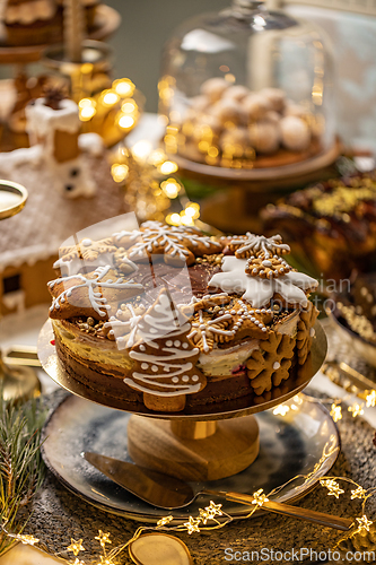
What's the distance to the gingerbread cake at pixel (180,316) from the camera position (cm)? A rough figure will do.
85

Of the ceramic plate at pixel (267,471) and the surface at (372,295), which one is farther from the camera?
surface at (372,295)

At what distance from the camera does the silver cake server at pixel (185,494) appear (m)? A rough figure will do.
0.92

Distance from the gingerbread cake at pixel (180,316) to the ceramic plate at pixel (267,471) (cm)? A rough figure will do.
21

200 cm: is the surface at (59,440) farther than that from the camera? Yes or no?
No.

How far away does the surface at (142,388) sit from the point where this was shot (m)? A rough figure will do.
0.85

